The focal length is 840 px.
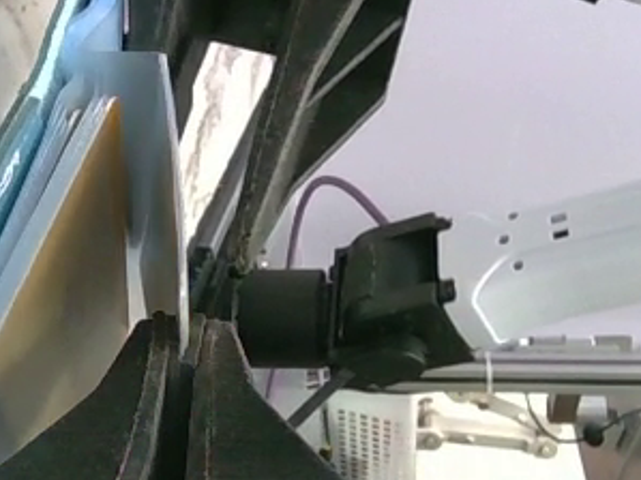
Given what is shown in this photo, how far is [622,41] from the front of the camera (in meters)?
0.728

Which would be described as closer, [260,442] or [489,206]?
[260,442]

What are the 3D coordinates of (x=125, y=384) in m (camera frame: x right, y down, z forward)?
(-0.025, 0.018, 0.106)

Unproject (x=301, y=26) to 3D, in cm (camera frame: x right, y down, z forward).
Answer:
(-0.4, -4.4, 17.5)

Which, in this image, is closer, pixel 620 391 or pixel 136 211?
pixel 136 211

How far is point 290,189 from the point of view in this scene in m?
0.202

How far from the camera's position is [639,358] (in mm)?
853

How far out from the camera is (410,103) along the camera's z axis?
773 millimetres

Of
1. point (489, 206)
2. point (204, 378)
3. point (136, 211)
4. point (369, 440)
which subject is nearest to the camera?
point (204, 378)

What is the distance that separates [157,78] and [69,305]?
0.048 m

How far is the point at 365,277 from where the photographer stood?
0.491 m

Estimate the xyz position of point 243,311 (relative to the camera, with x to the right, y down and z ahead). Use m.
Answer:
(-0.047, 0.043, 0.507)

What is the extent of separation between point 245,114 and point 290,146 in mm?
442

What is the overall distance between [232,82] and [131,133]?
0.434 m

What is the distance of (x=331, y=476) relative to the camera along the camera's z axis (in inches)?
3.16

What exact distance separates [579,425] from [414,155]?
1.409ft

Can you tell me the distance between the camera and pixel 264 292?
1.674 ft

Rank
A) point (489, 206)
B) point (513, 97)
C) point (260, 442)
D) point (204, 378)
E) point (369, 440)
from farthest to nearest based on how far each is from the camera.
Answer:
point (369, 440), point (489, 206), point (513, 97), point (204, 378), point (260, 442)

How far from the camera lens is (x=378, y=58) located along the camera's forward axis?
22.7 cm

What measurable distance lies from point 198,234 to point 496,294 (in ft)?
0.567

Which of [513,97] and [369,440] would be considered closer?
[513,97]

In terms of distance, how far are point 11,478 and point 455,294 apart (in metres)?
0.398

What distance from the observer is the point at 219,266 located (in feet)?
1.688
